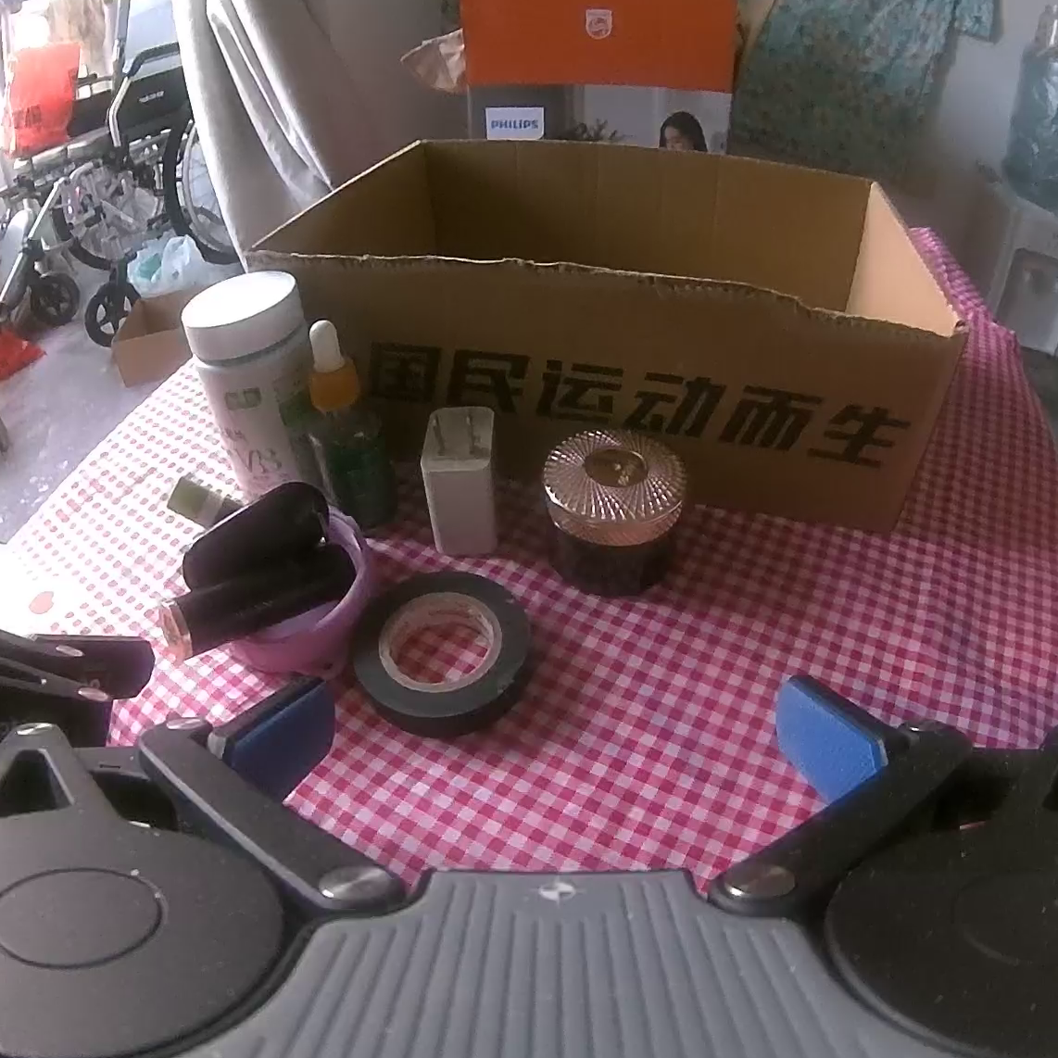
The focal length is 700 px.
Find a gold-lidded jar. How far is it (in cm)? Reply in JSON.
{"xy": [617, 490], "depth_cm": 25.5}
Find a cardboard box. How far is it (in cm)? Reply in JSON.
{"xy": [756, 314], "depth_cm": 23.7}
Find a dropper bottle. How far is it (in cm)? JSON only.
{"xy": [355, 465], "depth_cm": 27.6}
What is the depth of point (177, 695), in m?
0.23
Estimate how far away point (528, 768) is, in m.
0.22
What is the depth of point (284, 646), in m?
0.23
